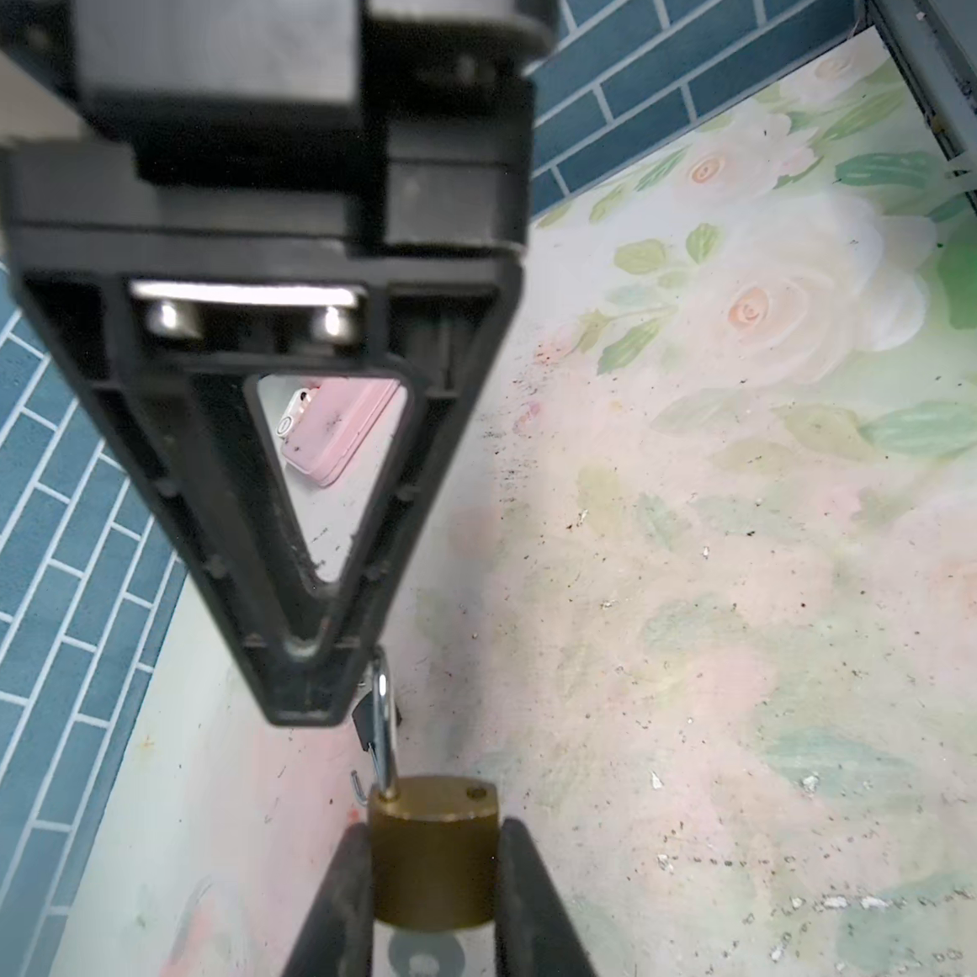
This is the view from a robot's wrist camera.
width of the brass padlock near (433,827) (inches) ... 0.8
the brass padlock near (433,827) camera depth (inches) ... 3.3
